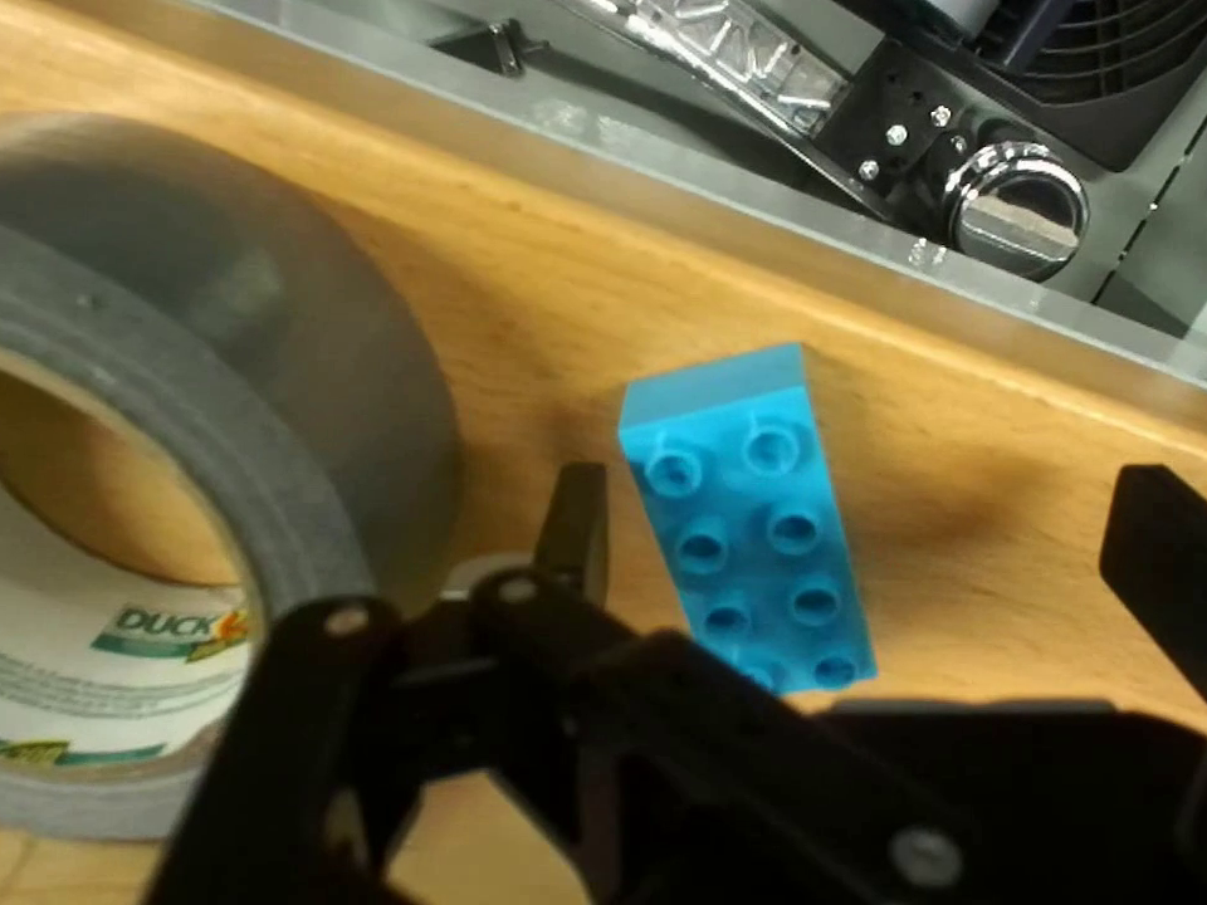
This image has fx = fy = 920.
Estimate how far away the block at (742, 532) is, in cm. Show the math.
Actual size ≈ 3.1 cm
Edge pixels: (660, 552), (837, 510)
Size in the image = √((837 - 660)² + (552 - 510)²) = 182 px
Distance from the camera = focal length · actual size / size in the image = 920 · 3.1 / 182 = 15.7 cm
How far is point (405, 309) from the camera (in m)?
0.16
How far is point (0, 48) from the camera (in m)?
0.14
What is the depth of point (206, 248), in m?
0.13
